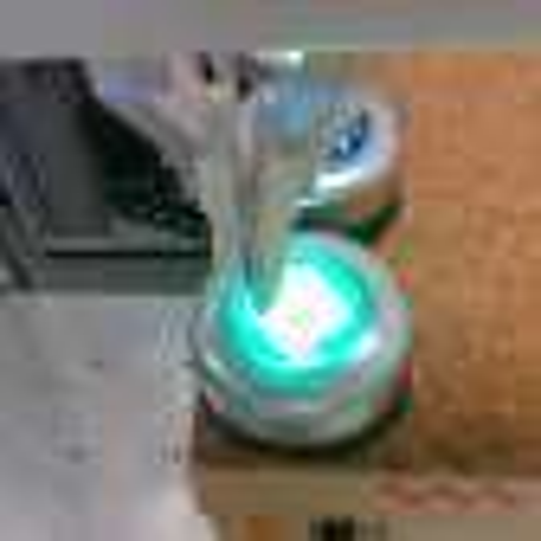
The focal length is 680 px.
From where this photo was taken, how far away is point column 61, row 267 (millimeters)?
Point column 61, row 267 sits about 1944 mm away.
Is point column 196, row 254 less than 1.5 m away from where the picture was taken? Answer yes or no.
No
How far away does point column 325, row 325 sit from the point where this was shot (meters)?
0.197 m or so.
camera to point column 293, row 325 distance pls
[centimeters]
I'd estimate 19.7 cm.
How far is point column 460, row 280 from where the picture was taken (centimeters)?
25.1 cm or so.
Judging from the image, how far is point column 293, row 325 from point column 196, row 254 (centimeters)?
Somewhere around 176.3 cm.
